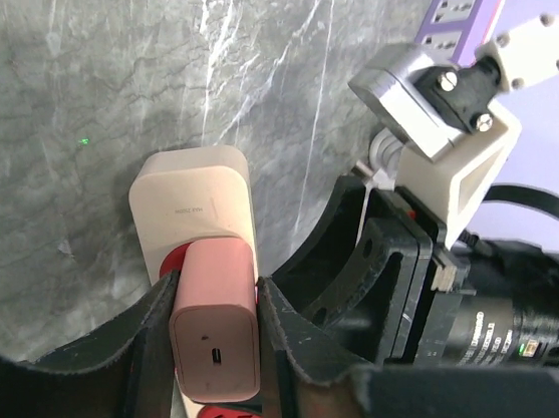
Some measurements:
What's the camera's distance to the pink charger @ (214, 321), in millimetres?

The camera is 117 mm from the pink charger @ (214, 321).

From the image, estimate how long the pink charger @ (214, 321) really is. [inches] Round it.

2 in, roughly.

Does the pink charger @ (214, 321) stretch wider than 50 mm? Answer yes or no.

no

